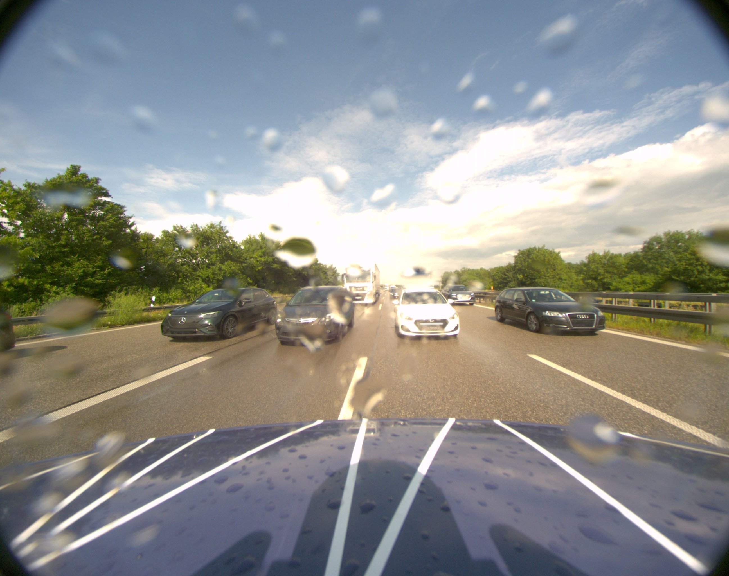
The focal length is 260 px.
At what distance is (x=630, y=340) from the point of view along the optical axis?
23.4 feet

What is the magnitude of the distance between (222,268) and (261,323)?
66.5ft

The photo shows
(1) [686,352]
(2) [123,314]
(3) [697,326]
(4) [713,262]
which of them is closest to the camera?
(1) [686,352]

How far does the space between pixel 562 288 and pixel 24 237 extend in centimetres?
7376

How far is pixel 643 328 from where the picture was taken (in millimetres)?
7851

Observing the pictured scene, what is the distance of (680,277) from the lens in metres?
26.6

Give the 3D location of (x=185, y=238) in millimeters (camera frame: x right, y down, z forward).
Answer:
(-18888, -5476, 26817)

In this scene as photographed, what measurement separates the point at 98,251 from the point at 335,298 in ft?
52.6

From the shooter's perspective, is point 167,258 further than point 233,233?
No

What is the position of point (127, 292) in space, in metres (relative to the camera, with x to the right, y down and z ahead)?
(-16.27, 0.08, 17.46)

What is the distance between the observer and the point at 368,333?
932 cm

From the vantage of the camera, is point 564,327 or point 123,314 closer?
point 564,327

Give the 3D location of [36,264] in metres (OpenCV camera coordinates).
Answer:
(-17.47, -1.41, 13.60)

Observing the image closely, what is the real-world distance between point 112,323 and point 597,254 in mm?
57436

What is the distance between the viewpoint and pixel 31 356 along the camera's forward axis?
7111mm

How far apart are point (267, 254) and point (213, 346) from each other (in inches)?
1226

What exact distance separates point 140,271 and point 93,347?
16428 millimetres

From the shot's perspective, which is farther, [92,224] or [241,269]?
[241,269]

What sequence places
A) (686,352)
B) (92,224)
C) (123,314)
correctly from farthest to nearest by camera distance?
(92,224) > (123,314) > (686,352)

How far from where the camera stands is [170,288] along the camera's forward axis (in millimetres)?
20822

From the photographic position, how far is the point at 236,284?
2811cm

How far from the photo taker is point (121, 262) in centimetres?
1778

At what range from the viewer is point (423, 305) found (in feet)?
31.0
